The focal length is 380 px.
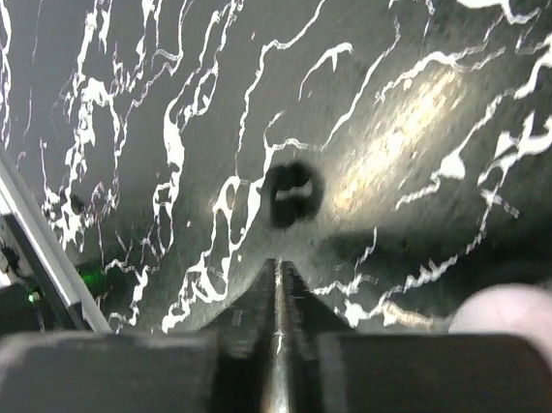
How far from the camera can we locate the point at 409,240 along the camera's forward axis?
134 millimetres

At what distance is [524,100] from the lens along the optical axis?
10.6 centimetres

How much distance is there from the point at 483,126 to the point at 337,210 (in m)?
0.059

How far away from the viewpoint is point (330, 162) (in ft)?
0.485

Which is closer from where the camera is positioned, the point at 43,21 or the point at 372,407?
the point at 372,407

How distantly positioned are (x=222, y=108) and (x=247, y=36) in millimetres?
34

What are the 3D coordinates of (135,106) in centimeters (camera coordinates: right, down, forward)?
(-8.2, -5.8, 22.2)

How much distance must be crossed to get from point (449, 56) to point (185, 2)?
12.7 cm

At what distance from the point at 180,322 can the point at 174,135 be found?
114 mm

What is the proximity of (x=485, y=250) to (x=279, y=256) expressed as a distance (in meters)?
0.086

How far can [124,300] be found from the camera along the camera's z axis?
0.274m

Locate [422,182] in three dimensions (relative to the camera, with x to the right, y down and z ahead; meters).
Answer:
(0.050, -0.008, 0.127)

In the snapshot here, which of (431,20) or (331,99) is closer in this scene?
(431,20)

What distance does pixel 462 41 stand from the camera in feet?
0.370

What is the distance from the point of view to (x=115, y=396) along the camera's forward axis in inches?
1.19

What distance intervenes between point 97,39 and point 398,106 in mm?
195

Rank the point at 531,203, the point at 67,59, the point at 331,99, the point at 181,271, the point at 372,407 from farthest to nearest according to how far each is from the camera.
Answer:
the point at 67,59 > the point at 181,271 > the point at 331,99 > the point at 531,203 > the point at 372,407

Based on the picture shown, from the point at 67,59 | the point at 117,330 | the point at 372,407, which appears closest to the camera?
the point at 372,407

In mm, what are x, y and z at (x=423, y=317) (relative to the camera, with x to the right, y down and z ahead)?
(54, 40, 135)

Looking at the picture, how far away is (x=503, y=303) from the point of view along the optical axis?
0.340 feet

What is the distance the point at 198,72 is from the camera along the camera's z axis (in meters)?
0.184

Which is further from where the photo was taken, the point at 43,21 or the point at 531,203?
the point at 43,21

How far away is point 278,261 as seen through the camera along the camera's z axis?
6.83 inches
